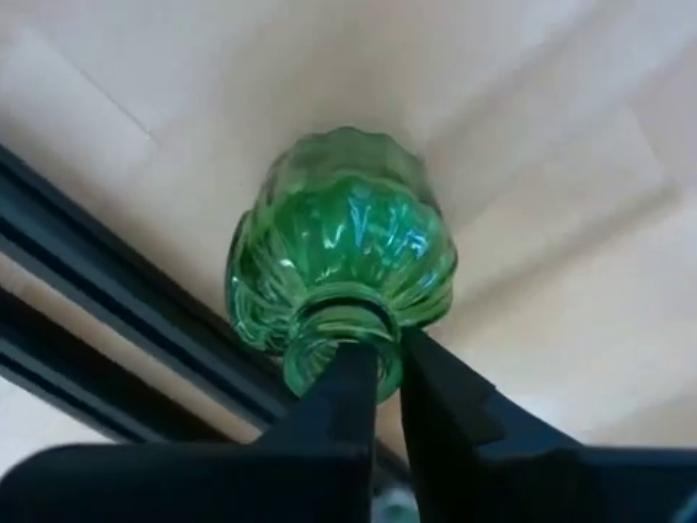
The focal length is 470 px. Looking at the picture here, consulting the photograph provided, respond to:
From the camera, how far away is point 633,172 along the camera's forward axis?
170mm

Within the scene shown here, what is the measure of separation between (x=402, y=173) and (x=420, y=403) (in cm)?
7.2

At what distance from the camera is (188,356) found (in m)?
0.193

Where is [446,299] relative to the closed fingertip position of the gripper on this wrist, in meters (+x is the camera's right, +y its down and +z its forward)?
(0.018, -0.010, 0.018)

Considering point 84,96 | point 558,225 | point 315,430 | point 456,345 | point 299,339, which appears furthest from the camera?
point 456,345

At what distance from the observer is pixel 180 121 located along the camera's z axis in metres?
0.157

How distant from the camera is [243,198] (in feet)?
0.569

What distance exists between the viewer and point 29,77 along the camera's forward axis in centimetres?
14.9

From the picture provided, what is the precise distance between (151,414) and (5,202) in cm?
11.1

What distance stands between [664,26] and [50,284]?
8.83 inches

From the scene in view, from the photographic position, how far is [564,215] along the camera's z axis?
0.587 ft

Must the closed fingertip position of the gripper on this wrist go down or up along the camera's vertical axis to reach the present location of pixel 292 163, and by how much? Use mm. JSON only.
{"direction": "up", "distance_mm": 48}

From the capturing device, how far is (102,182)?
0.169m

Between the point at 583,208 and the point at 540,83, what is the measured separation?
0.170ft

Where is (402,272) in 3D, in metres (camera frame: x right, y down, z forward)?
(0.013, 0.003, 0.114)

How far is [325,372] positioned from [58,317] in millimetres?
165

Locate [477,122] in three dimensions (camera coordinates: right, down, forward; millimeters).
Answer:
(43, -47, 160)

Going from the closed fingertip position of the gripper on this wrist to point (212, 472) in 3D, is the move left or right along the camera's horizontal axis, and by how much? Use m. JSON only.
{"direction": "left", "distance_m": 0.018}

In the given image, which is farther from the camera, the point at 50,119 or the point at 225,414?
the point at 225,414

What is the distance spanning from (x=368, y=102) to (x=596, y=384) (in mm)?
176

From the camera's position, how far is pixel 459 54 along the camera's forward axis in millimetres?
148

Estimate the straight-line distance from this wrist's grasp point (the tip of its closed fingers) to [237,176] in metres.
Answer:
0.092

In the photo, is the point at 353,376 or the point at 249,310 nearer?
the point at 353,376

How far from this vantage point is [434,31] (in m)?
0.144

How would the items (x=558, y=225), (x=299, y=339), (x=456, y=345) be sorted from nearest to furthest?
(x=299, y=339), (x=558, y=225), (x=456, y=345)

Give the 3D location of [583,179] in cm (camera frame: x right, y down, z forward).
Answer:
(8.5, -3.0, 17.1)
